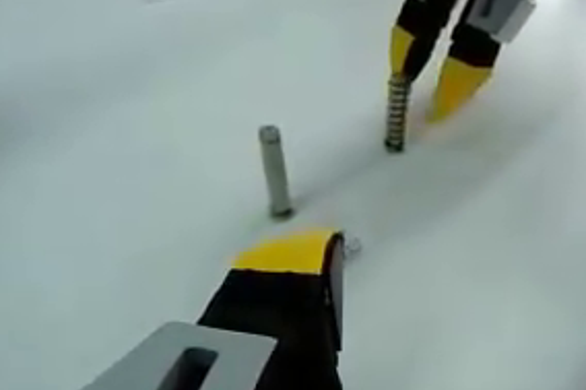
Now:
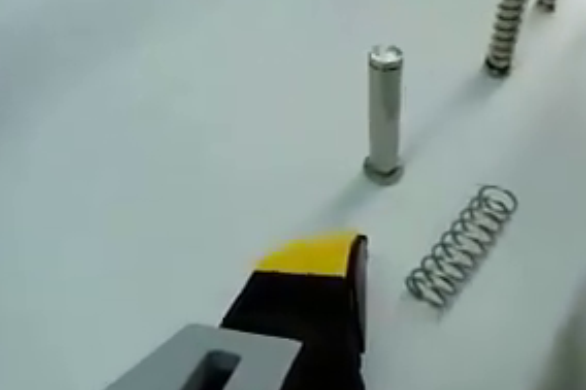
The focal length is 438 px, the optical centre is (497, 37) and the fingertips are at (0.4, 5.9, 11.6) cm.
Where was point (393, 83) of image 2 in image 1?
[280, 154]
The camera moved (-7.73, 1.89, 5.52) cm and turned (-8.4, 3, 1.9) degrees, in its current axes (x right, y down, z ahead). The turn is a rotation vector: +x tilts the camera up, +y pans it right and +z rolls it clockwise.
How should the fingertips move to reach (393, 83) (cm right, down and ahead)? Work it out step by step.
In image 1: (280, 154)
Lens distortion: too large to triangulate
Depth: about 14.1 cm
Right of the camera = (x - centre x) * depth / focal length = (393 - 497) * 14.1 / 438 = -3.3 cm
Down from the camera = (y - centre y) * depth / focal length = (83 - 37) * 14.1 / 438 = 1.5 cm
From the fingertips = (right, down, depth) - fingertips = (-3.3, 1.5, 14.1) - (0.4, 5.9, 11.6) = (-3.7, -4.4, 2.5) cm
Between the fingers? no
